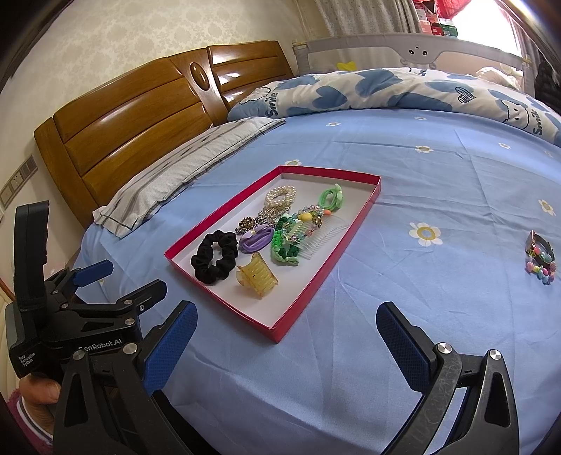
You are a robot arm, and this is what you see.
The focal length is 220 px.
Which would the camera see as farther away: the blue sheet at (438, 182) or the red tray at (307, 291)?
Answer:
The blue sheet.
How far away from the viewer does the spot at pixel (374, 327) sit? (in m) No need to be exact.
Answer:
0.17 m.
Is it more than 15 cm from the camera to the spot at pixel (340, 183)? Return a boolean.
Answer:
True
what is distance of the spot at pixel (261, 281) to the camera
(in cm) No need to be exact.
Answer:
22 cm.
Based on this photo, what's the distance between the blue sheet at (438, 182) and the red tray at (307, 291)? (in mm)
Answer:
309 mm.
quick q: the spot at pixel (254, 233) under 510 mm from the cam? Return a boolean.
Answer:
True
